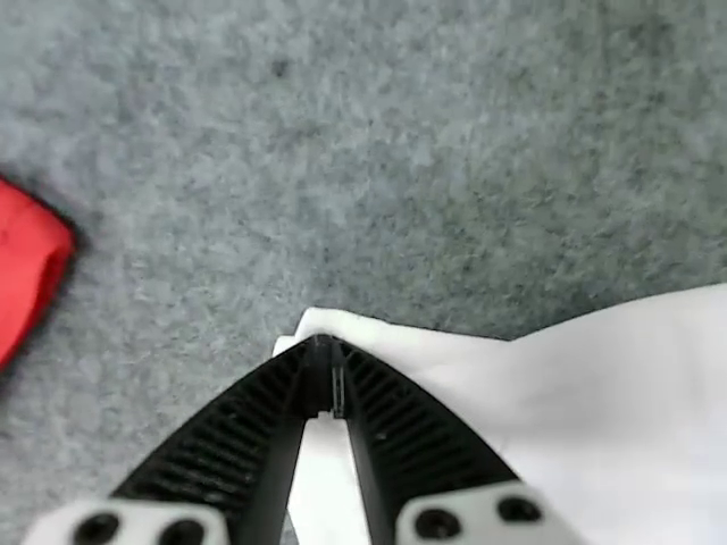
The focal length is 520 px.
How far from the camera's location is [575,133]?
0.111 meters

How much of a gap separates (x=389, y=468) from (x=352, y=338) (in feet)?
0.144

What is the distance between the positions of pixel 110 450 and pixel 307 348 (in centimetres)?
6.2

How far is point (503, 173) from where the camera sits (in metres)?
0.113

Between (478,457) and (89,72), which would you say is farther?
(89,72)

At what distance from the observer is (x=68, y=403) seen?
0.132m

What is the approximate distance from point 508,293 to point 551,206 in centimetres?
2.2

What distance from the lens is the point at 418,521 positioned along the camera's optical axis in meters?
0.072

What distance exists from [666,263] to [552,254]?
26 millimetres

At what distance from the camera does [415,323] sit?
0.124 meters

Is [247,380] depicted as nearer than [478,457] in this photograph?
No

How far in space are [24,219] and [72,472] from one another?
0.072m

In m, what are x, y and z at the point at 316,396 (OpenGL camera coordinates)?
(-0.007, -0.029, -0.115)

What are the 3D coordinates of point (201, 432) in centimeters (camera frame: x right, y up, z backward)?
(-2.6, -3.0, -9.3)

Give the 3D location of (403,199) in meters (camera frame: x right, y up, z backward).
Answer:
(0.012, 0.015, -0.115)

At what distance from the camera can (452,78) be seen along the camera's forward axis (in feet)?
0.354

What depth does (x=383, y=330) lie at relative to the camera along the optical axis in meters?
0.125

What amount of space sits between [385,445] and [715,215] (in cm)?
9.0

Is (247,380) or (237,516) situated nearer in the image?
(237,516)

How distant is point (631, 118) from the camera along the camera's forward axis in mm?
110

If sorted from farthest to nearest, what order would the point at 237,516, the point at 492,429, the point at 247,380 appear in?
the point at 492,429
the point at 247,380
the point at 237,516

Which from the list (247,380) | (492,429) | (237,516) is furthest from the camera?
(492,429)

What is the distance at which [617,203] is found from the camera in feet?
0.376
